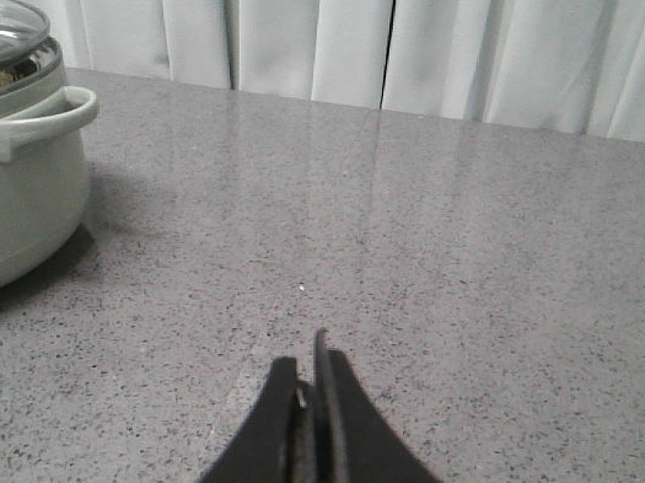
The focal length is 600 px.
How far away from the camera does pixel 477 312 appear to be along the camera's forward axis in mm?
419

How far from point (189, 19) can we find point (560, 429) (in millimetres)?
647

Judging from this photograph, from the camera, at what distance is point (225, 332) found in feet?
1.25

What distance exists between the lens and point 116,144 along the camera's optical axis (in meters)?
0.62

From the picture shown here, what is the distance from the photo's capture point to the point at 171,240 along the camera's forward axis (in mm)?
470

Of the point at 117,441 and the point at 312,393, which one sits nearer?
the point at 312,393

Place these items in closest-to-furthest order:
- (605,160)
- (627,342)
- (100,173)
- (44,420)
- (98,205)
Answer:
(44,420), (627,342), (98,205), (100,173), (605,160)

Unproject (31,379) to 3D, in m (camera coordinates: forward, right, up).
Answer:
(0.335, -0.163, -0.077)

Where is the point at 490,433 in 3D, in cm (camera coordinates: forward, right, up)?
(32.8, 8.9, -10.2)

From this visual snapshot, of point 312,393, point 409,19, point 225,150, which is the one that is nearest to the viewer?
point 312,393

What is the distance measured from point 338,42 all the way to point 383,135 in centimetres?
14.3

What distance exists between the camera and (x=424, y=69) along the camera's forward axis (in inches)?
29.25

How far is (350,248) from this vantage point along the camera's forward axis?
1.571ft

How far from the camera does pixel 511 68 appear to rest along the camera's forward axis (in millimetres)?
716

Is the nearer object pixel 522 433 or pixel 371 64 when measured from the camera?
pixel 522 433

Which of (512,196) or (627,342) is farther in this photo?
(512,196)

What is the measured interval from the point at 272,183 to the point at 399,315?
0.21m

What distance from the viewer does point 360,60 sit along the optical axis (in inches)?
29.51

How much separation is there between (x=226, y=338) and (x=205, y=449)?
84 mm

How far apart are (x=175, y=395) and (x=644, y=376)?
278 millimetres

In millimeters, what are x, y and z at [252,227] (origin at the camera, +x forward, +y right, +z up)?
(496, -58, 11)

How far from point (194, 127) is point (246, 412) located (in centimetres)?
42.7

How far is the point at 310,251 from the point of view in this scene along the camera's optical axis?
0.47 m
